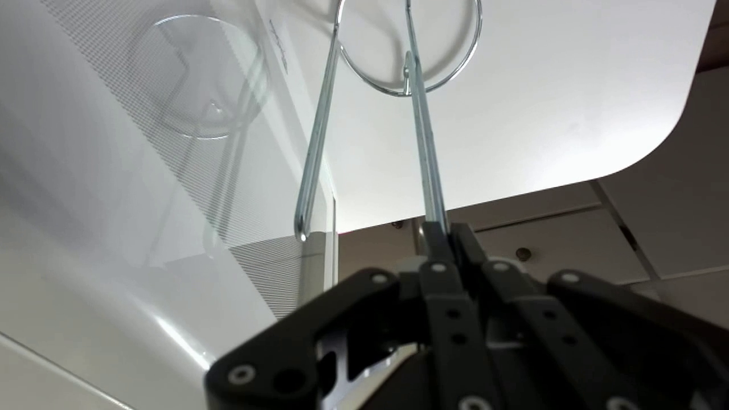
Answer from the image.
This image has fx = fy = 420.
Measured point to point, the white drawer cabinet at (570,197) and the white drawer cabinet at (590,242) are 12.4 centimetres apart.
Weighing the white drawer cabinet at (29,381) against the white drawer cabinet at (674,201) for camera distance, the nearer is the white drawer cabinet at (29,381).
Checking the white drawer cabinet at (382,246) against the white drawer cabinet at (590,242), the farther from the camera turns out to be the white drawer cabinet at (382,246).
